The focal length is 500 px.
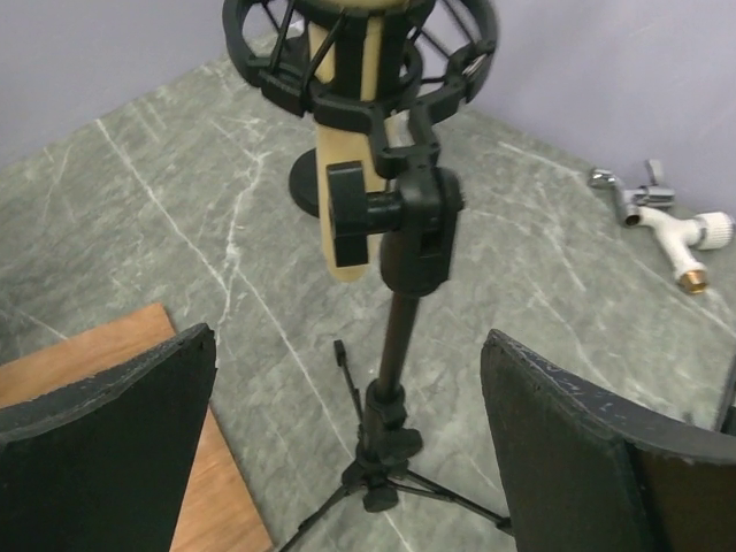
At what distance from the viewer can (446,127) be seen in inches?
24.60

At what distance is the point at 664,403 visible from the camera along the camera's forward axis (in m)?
0.41

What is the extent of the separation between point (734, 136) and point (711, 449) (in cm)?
60.0

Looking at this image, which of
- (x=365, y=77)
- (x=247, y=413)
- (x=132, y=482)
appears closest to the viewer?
(x=132, y=482)

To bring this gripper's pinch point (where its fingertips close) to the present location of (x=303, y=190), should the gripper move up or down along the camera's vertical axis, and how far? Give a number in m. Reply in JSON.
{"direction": "up", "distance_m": 0.108}

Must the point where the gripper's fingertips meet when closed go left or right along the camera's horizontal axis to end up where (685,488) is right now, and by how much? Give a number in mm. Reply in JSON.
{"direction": "right", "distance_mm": 41}

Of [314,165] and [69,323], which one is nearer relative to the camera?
[69,323]

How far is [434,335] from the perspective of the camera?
43.8cm

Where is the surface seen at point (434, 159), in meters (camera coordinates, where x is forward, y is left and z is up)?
(0.135, -0.018, 0.032)

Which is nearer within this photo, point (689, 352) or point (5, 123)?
point (689, 352)

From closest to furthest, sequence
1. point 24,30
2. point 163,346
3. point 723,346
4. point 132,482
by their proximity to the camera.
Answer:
point 132,482 → point 163,346 → point 723,346 → point 24,30

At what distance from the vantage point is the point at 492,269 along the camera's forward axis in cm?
48.8

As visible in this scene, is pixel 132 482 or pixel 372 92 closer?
pixel 132 482

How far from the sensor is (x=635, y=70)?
0.54m

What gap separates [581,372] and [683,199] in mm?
280

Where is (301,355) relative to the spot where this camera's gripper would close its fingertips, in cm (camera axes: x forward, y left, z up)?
(26.7, 4.9, -4.9)

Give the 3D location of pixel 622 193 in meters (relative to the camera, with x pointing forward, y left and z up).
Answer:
(0.541, -0.279, 0.090)

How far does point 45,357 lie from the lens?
38.7 cm

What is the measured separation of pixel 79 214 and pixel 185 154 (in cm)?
13.0

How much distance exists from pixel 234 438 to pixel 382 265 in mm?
277

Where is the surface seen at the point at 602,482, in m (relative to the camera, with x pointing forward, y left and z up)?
(0.073, -0.035, -0.031)

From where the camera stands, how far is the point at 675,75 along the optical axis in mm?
519

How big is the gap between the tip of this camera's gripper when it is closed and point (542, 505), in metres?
0.07

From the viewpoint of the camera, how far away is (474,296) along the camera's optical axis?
46.6cm

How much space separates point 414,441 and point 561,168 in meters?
0.46

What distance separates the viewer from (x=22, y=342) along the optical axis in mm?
406

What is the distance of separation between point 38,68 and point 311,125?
0.29 meters
